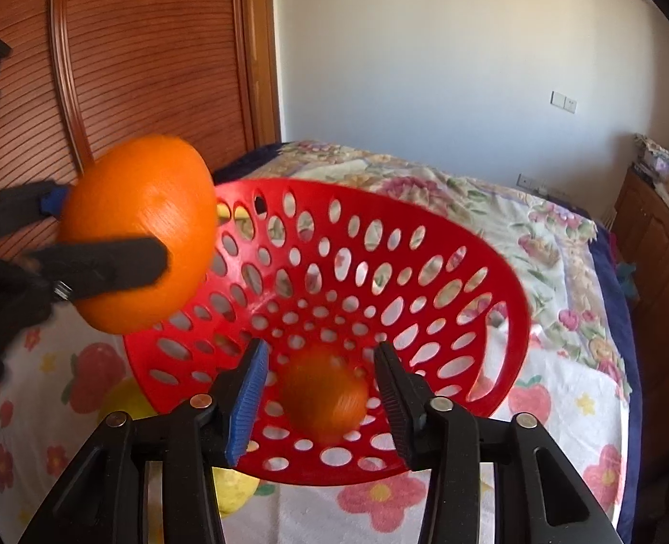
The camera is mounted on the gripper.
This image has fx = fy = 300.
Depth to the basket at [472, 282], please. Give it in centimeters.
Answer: 19.0
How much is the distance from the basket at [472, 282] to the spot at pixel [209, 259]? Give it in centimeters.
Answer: 16.6
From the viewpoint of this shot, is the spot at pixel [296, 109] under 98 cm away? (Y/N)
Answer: N.
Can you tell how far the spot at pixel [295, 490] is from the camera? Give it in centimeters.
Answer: 15.1
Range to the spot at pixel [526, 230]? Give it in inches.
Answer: 33.2
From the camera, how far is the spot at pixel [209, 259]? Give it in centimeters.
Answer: 11.5
